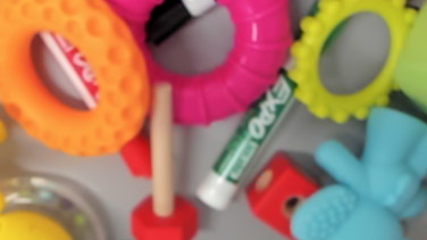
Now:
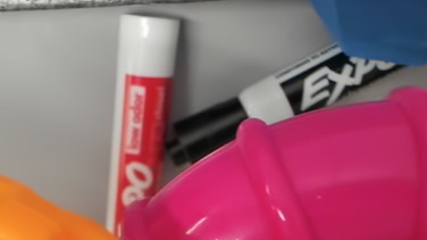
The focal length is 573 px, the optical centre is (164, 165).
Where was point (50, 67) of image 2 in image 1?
out of view
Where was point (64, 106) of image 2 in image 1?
hidden
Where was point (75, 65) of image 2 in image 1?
out of view
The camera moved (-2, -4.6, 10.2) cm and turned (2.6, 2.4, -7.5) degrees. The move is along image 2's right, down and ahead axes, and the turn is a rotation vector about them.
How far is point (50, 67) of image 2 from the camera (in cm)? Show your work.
Same point in image 1: out of view, so can't triangulate
Estimated depth: about 19.0 cm
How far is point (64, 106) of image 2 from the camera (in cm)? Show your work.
Same point in image 1: hidden, so can't triangulate
Estimated depth: about 19.4 cm
